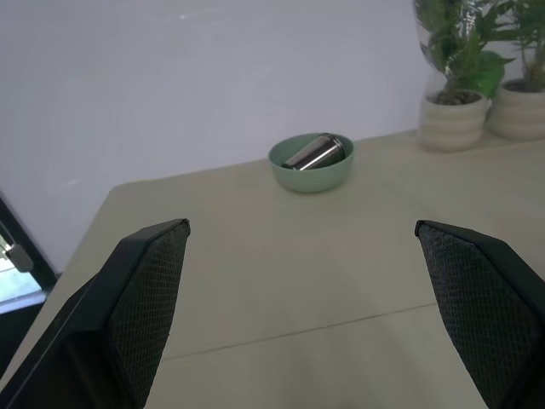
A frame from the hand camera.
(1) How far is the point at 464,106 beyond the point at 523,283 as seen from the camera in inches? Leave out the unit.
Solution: 17.4
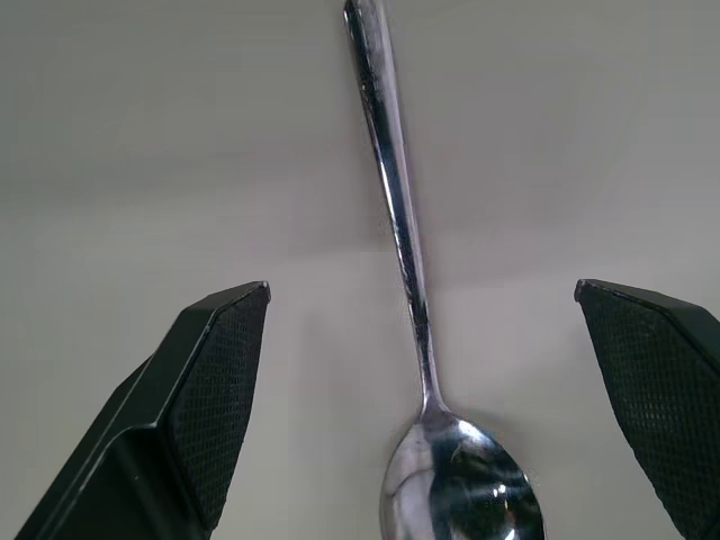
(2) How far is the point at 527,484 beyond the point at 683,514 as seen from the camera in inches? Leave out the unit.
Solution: 2.0
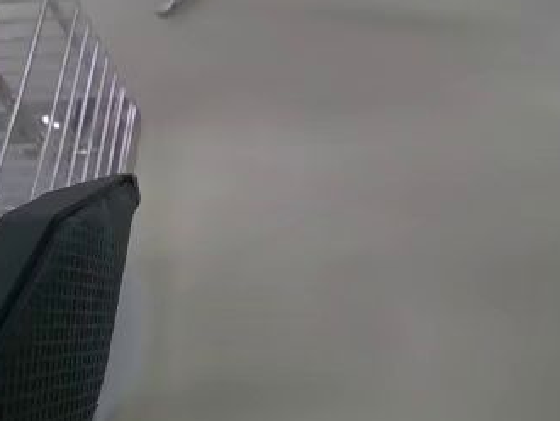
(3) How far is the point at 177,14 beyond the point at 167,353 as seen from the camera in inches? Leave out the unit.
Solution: 3.0
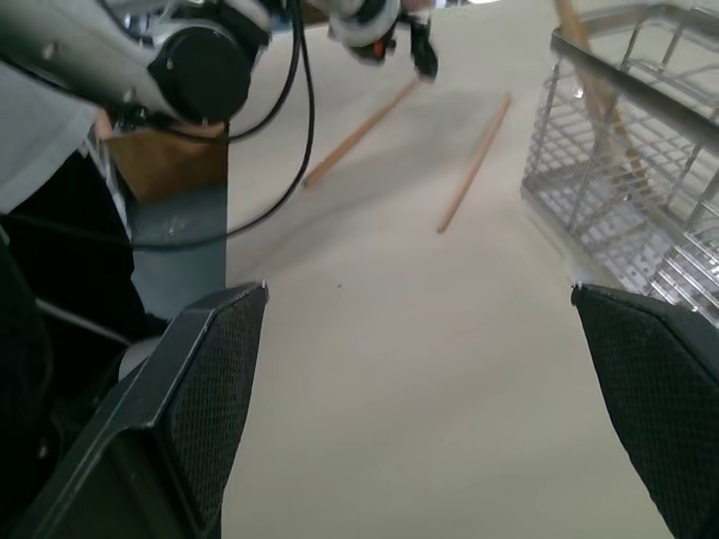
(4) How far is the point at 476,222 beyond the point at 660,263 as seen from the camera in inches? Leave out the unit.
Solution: 4.3
